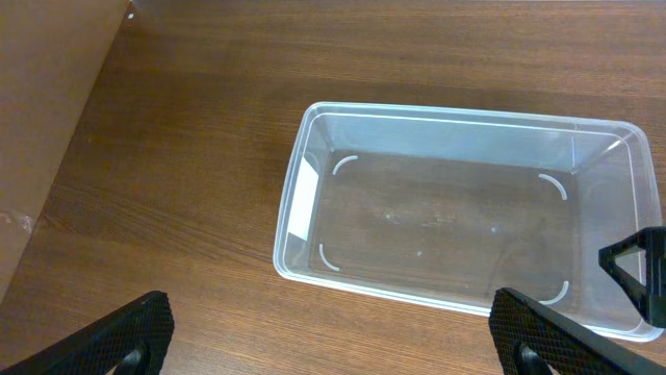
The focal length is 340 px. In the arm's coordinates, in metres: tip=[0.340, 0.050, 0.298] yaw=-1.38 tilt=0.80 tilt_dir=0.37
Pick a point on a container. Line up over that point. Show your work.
Container: pixel (302, 203)
Where the gripper would land: (379, 306)
Offset right in the picture ≈ -0.079 m
Offset up in the picture ≈ 0.106 m
Picture right, in the arm's axes = (cos(yaw), sin(yaw)) = (cos(-1.38), sin(-1.38)) = (0.190, -0.982)
Picture up, in the arm's axes = (-sin(yaw), cos(yaw)) = (0.982, 0.190)
Move = offset right × picture right + offset up × picture up = -0.079 × (0.190, -0.982) + 0.106 × (0.982, 0.190) = (0.089, 0.098) m
Goal = tip + move = (0.340, 0.050) + (0.089, 0.098) = (0.429, 0.148) m
Distance to move = √(0.089² + 0.098²) = 0.132 m
Lined up before the move (within 0.02 m)? 0.132 ≥ 0.02, so no
